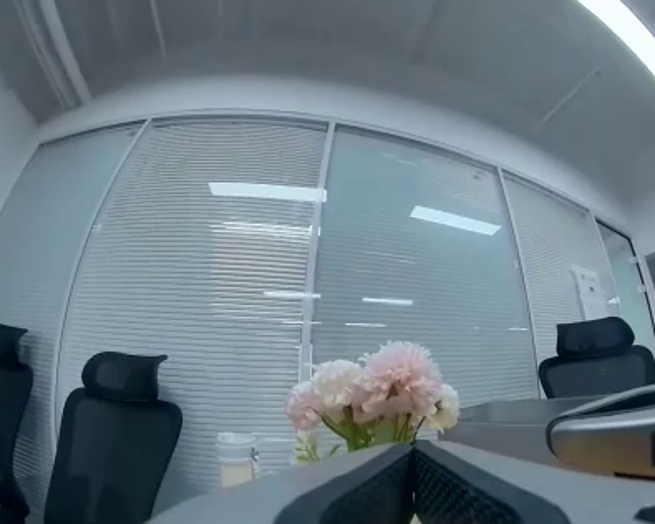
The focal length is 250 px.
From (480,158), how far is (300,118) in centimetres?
108.7

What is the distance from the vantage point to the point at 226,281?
3.130 ft

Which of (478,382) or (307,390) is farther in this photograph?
(478,382)

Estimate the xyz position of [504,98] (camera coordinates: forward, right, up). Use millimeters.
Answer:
(1888, 1553, 1700)

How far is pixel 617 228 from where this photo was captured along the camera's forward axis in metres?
1.392

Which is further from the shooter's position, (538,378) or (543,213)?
(543,213)

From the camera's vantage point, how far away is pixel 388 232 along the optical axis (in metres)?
1.094

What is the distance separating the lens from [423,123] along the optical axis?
1.478 metres

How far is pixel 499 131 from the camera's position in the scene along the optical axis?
1.601 meters

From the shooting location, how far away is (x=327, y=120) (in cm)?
136.4

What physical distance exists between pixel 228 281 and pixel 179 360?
0.327 meters

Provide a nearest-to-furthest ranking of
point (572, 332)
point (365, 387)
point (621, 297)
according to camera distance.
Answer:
1. point (365, 387)
2. point (572, 332)
3. point (621, 297)

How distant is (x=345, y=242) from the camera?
105.5 centimetres

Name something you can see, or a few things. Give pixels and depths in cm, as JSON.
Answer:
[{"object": "flowers", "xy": [367, 392], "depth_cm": 15.9}]

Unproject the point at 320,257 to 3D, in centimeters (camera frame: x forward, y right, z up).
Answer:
(101.5, -2.7, 1.7)

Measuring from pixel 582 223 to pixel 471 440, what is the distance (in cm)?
215.8

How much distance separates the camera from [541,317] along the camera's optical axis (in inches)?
37.43

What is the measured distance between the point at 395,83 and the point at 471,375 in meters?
1.986
